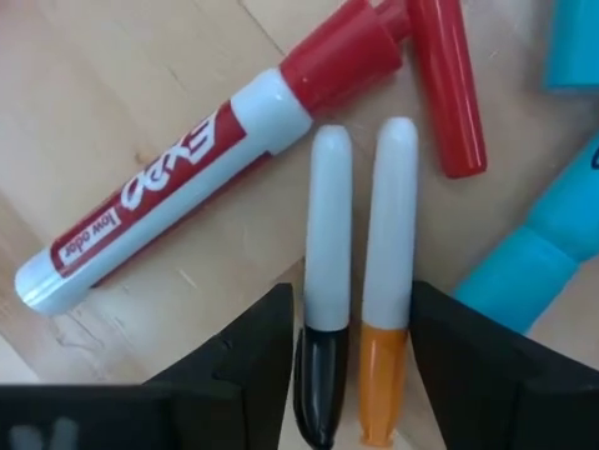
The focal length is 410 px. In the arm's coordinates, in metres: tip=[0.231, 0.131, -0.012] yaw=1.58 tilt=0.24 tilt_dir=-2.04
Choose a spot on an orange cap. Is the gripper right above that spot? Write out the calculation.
Orange cap: at (381, 383)
Where the gripper would land: (350, 295)
Gap right in the picture ≈ 0.010 m
Gap up in the picture ≈ -0.018 m
Picture right, in the arm's axes = (cos(yaw), sin(yaw)) = (cos(1.58), sin(1.58)) = (-0.009, 1.000)
Picture up, in the arm's axes = (-sin(yaw), cos(yaw)) = (-1.000, -0.009)
Move = gap right × picture right + gap up × picture up = 0.010 × (-0.009, 1.000) + (-0.018) × (-1.000, -0.009) = (0.018, 0.010) m
Target = tip + move = (0.231, 0.131) + (0.018, 0.010) = (0.249, 0.141) m
Distance to move = √(0.018² + 0.010²) = 0.021 m
Lined up (within 0.02 m)? 0.021 ≥ 0.02, so no
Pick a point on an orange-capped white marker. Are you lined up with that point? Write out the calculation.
Orange-capped white marker: at (392, 223)
Where the gripper would land: (350, 295)
Gap right in the picture ≈ 0.010 m
Gap up in the picture ≈ 0.023 m
Picture right, in the arm's axes = (cos(yaw), sin(yaw)) = (cos(1.58), sin(1.58)) = (-0.009, 1.000)
Picture up, in the arm's axes = (-sin(yaw), cos(yaw)) = (-1.000, -0.009)
Move = gap right × picture right + gap up × picture up = 0.010 × (-0.009, 1.000) + 0.023 × (-1.000, -0.009) = (-0.023, 0.010) m
Target = tip + move = (0.231, 0.131) + (-0.023, 0.010) = (0.208, 0.141) m
Distance to move = √((-0.023)² + 0.010²) = 0.025 m
Lined up (within 0.02 m)? 0.025 ≥ 0.02, so no
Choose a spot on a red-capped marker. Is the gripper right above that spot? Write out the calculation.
Red-capped marker: at (456, 124)
Where the gripper would land: (350, 295)
Gap right in the picture ≈ 0.023 m
Gap up in the picture ≈ 0.045 m
Picture right, in the arm's axes = (cos(yaw), sin(yaw)) = (cos(1.58), sin(1.58)) = (-0.009, 1.000)
Picture up, in the arm's axes = (-sin(yaw), cos(yaw)) = (-1.000, -0.009)
Move = gap right × picture right + gap up × picture up = 0.023 × (-0.009, 1.000) + 0.045 × (-1.000, -0.009) = (-0.045, 0.023) m
Target = tip + move = (0.231, 0.131) + (-0.045, 0.023) = (0.186, 0.154) m
Distance to move = √((-0.045)² + 0.023²) = 0.051 m
Lined up (within 0.02 m)? 0.051 ≥ 0.02, so no
